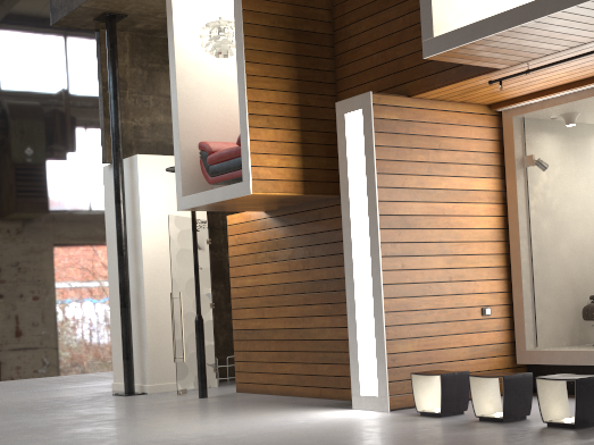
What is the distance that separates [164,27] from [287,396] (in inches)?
226

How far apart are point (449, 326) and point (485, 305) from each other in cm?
58

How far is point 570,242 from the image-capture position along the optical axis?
1094 centimetres

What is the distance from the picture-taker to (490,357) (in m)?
10.3

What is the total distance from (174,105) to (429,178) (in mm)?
3262

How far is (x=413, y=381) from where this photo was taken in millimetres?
9111

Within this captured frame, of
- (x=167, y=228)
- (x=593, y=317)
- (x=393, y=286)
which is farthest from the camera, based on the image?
(x=167, y=228)

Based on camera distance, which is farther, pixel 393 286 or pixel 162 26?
pixel 162 26

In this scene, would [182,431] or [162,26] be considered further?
[162,26]

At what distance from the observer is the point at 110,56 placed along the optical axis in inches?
538

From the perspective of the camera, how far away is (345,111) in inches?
397

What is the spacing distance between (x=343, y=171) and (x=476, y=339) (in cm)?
220

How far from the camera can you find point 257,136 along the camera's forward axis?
1039 cm

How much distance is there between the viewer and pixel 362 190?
32.3 feet

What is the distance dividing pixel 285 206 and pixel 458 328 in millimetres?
2664

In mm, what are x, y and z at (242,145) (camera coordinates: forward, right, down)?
(10409, -558, -781)

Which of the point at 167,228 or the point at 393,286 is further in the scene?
the point at 167,228

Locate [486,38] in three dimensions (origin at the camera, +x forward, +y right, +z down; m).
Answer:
(7.92, 1.48, -1.43)

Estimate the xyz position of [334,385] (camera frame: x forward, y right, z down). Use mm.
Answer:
(11034, 415, 1804)

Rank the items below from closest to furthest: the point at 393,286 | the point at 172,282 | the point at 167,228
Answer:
the point at 393,286 → the point at 172,282 → the point at 167,228

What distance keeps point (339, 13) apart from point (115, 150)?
406 cm

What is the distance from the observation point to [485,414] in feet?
27.8

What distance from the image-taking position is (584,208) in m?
11.1
